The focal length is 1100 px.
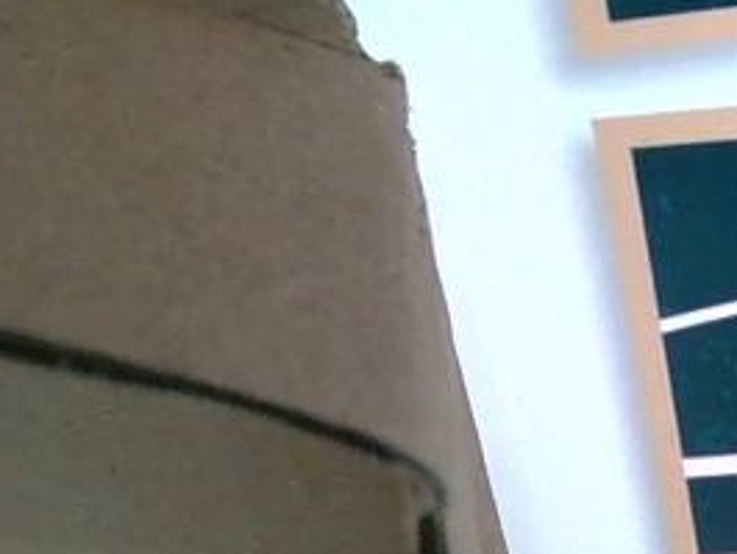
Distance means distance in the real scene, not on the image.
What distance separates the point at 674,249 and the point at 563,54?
78mm

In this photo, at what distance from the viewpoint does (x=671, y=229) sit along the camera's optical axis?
365 mm

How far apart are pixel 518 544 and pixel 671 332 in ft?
0.450

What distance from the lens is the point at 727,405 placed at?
0.399m

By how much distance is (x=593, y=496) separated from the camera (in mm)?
449

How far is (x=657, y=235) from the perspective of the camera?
1.208 ft

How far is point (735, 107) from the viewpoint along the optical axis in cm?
33.3

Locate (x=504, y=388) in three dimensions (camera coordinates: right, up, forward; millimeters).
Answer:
(54, -44, 427)

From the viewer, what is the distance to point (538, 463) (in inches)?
17.54

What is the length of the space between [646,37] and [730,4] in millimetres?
26

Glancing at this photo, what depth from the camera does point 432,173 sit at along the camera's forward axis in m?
0.382

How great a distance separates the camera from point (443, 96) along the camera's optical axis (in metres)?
0.363

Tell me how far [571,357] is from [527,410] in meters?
0.034

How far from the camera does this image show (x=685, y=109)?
33.9 cm

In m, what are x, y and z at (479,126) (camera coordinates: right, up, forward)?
(0.037, 0.049, 0.365)

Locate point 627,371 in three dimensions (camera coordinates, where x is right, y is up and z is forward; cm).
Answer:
(9.7, -3.6, 40.5)
